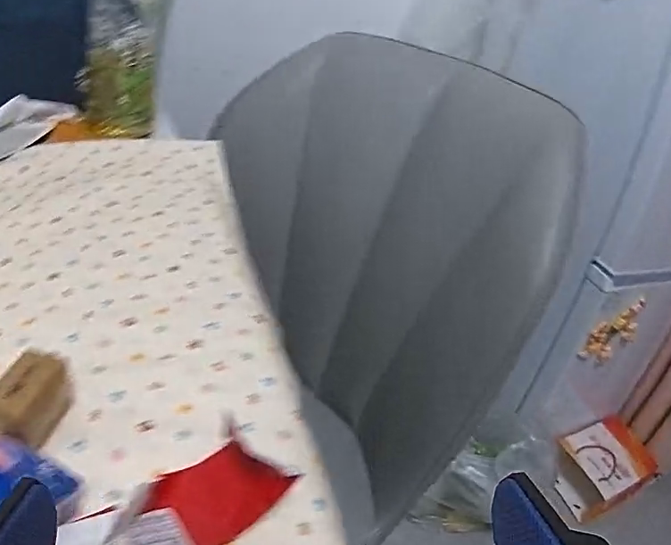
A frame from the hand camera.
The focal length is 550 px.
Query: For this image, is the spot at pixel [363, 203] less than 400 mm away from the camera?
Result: No.
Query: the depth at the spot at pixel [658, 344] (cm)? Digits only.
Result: 124.5
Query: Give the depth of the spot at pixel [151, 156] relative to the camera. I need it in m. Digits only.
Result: 0.560
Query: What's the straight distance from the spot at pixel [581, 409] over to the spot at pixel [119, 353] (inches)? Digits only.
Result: 47.5
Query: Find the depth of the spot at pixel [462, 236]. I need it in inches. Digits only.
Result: 22.8
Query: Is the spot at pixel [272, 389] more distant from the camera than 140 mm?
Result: Yes.
